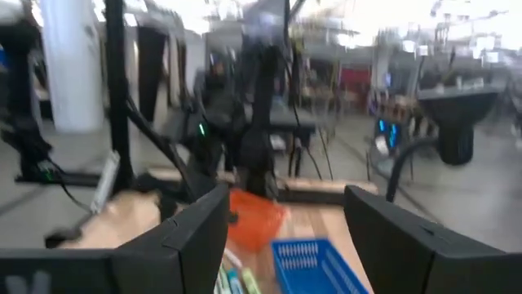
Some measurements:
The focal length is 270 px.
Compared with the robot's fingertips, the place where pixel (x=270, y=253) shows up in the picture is lower.
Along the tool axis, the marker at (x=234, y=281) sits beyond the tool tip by 23 cm.
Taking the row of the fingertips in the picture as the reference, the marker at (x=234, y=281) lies below it.
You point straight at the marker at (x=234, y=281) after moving 6 cm left and 30 cm down.
